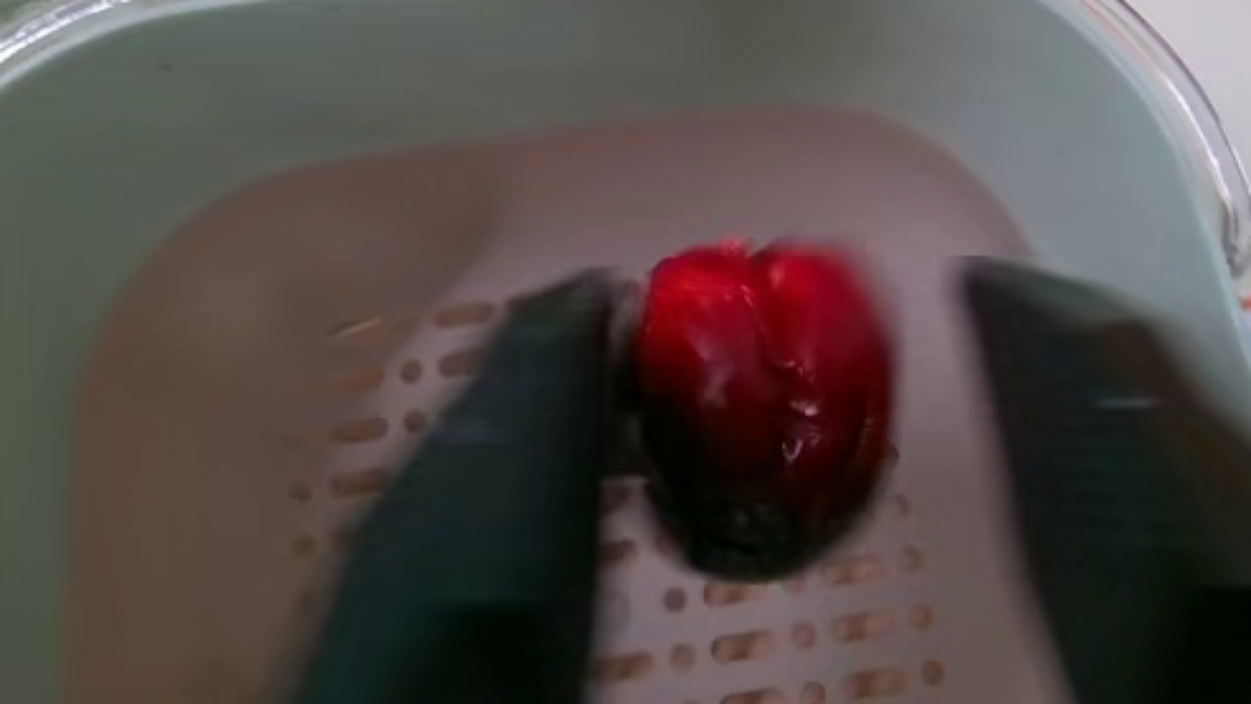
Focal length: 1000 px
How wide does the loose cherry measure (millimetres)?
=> 22 mm.
